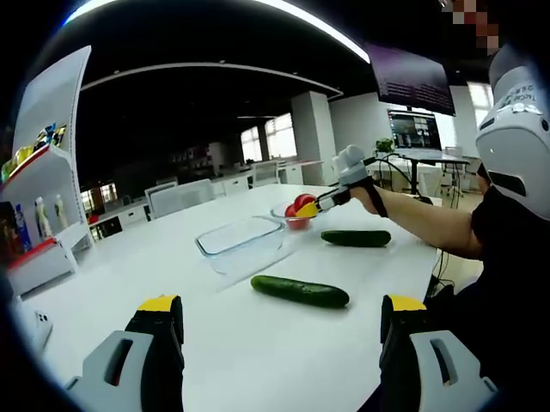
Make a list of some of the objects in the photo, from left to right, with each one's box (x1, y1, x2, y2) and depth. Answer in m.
- white chair: [144, 182, 177, 220]; 1.803 m
- white chair: [151, 179, 215, 219]; 1.086 m
- clear glass bowl: [195, 216, 284, 279]; 0.341 m
- green cucumber: [251, 276, 350, 308]; 0.223 m
- white chair: [252, 161, 280, 188]; 2.885 m
- clear glass bowl: [270, 202, 315, 232]; 0.512 m
- red tomato: [294, 194, 316, 211]; 0.439 m
- green cucumber: [321, 230, 391, 247]; 0.378 m
- green potted plant: [376, 138, 394, 157]; 2.357 m

